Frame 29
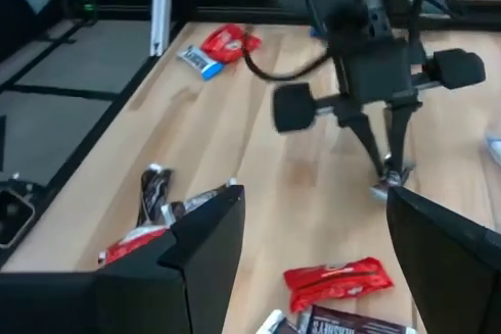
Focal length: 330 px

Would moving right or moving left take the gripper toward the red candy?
Right.

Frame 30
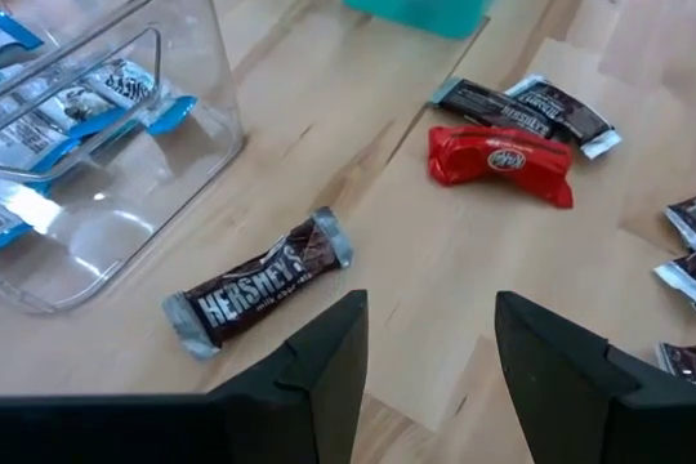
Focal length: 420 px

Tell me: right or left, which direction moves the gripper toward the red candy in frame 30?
Right.

